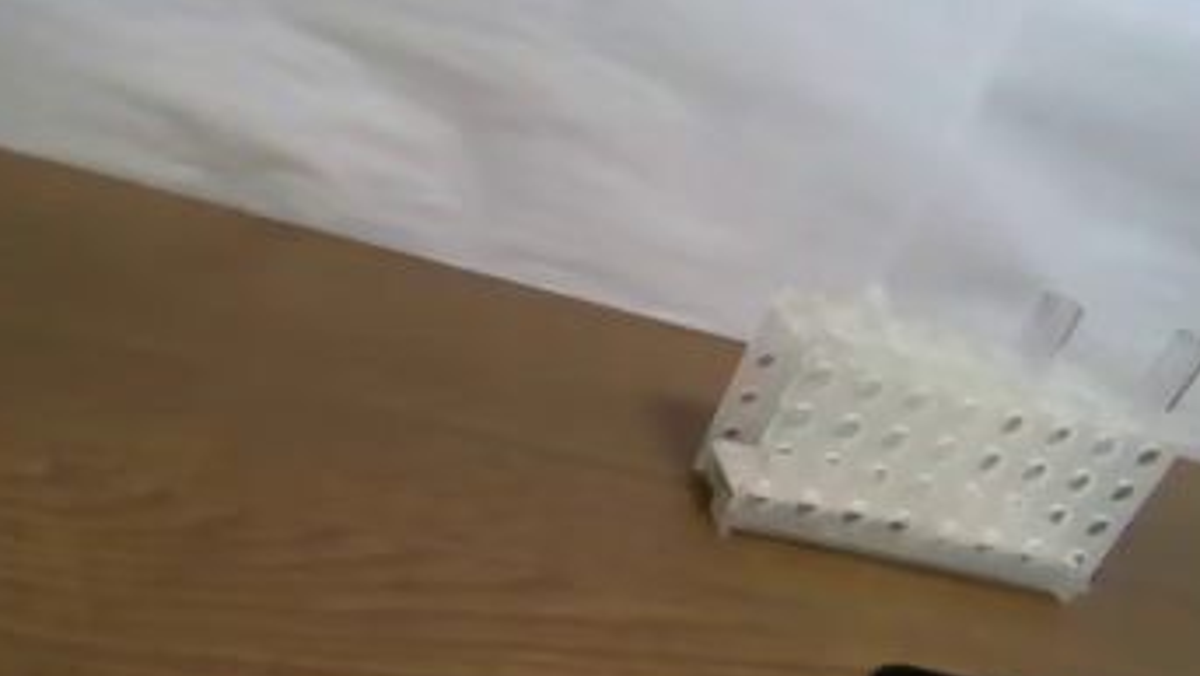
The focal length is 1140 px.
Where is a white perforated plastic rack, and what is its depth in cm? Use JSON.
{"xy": [907, 446], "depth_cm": 46.9}
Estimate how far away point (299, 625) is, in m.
0.365
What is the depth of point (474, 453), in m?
0.482
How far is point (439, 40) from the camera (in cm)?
58.2
